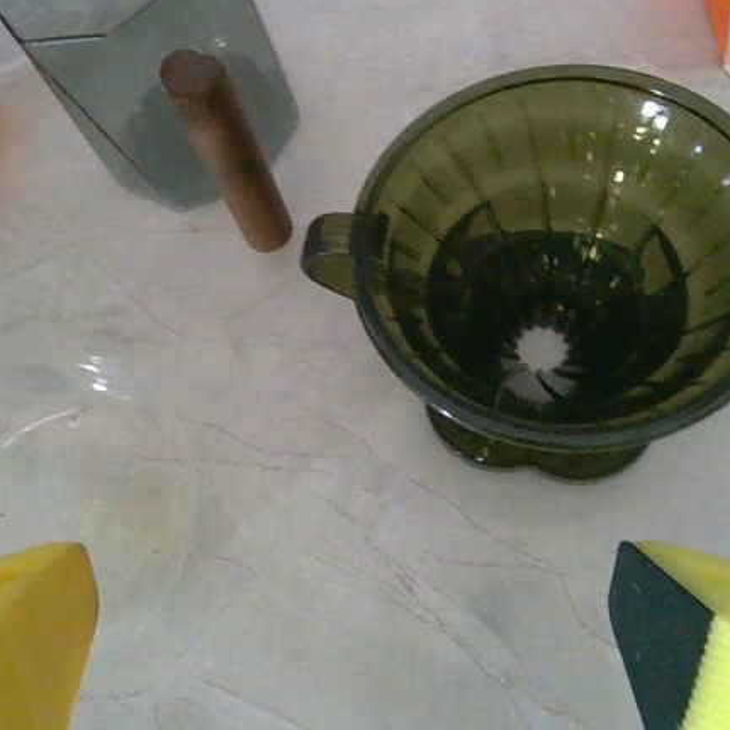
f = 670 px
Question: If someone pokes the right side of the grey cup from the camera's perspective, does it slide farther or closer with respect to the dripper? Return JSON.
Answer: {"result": "farther"}

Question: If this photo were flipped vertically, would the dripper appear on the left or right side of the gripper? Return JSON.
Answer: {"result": "right"}

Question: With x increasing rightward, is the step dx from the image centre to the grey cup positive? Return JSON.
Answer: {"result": "no"}

